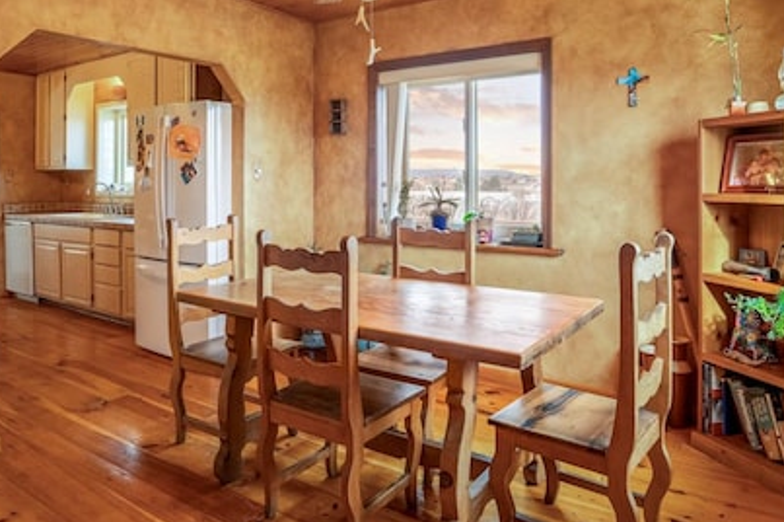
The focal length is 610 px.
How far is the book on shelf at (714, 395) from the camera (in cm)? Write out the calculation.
Opposite edges: (713, 365), (713, 434)
Physical size ~ 31.5 cm
Apparent size = 434 - 365 = 69 px
Depth = focal length * physical size / apparent size = 610 * 31.5 / 69 = 278.5 cm
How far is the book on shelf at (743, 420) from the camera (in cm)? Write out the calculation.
Opposite edges: (734, 379), (754, 450)
Physical size ~ 32.2 cm
Apparent size = sqrt((754 - 734)**2 + (450 - 379)**2) = 74 px
Depth = focal length * physical size / apparent size = 610 * 32.2 / 74 = 265.4 cm
